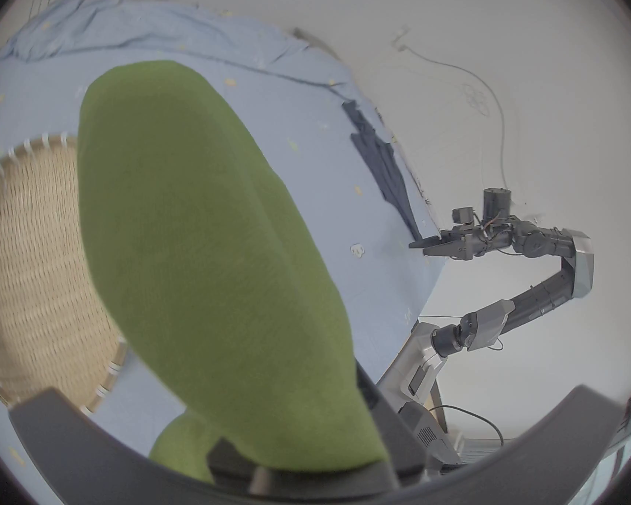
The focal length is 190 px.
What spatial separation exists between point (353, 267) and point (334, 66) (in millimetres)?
958

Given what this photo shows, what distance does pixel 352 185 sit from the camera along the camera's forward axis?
21.47 inches

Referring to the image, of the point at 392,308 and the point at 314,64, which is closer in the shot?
the point at 392,308

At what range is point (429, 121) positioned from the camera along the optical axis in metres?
0.848

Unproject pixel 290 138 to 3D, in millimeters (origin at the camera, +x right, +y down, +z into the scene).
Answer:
(-62, -280, 423)

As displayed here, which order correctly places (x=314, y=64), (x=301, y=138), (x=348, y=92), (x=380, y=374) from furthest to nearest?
(x=348, y=92) > (x=314, y=64) > (x=301, y=138) > (x=380, y=374)

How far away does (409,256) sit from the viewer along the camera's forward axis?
668mm

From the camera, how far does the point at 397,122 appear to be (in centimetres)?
97.8

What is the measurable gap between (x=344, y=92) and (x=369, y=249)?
0.788 metres

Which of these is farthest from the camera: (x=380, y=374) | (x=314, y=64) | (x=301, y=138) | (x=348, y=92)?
(x=348, y=92)

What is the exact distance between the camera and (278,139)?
1.297 ft

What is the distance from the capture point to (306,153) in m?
0.447

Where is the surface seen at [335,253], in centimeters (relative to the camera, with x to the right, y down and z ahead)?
(4.3, 0.1, 40.8)

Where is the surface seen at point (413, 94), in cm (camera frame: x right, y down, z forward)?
(59.1, -93.6, 84.0)

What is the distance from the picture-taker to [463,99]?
670 millimetres

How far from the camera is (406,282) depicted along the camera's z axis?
23.10 inches

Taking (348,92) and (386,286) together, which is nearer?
(386,286)

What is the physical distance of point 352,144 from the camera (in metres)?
0.653

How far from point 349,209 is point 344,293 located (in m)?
0.226

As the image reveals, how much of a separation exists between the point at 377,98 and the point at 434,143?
50.0cm

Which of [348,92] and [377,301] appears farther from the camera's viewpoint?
[348,92]

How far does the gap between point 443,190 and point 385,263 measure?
2.492 ft

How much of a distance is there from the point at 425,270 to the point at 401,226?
0.225 meters
